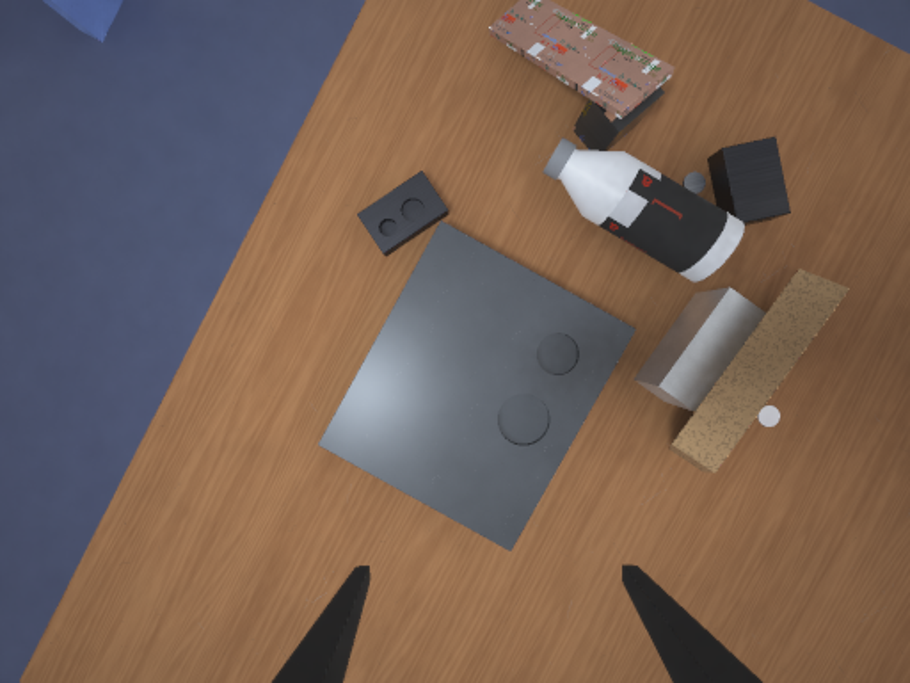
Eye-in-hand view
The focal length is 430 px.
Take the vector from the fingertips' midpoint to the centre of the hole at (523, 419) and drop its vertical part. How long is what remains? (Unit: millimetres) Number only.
45
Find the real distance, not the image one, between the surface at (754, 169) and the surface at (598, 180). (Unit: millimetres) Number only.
142
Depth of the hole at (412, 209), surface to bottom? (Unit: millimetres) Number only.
6
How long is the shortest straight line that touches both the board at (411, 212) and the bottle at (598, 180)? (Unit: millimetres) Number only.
84
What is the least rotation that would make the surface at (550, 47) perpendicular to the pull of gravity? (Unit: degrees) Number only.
25
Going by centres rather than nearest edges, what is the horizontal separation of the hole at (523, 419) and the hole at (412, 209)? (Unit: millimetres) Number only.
202
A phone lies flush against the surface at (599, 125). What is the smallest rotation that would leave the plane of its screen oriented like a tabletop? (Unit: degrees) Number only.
89
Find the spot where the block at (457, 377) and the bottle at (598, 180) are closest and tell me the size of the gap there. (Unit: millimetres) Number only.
58
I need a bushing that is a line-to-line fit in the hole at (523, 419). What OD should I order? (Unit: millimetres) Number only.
44
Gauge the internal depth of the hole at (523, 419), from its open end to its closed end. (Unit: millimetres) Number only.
6
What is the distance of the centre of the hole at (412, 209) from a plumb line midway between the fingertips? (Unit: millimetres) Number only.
179
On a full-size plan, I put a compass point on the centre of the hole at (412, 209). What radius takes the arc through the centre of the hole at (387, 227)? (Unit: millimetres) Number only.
26
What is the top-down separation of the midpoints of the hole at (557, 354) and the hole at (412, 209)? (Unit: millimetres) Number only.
174
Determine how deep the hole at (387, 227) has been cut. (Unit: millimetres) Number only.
9
